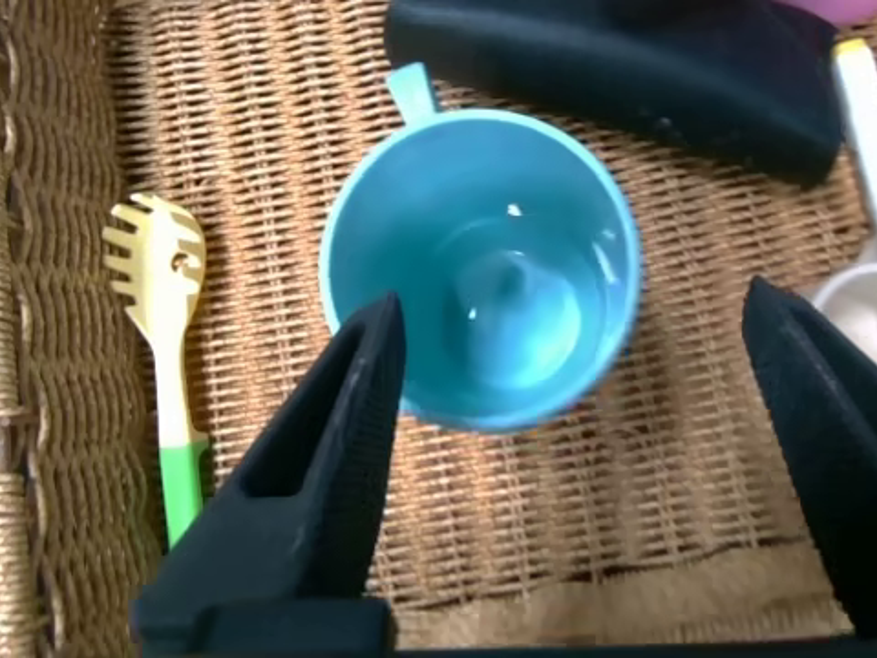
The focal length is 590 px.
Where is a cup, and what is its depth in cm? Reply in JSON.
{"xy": [483, 275], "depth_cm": 23.6}
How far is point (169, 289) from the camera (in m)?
0.232
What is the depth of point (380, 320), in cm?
10.8
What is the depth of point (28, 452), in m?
0.183
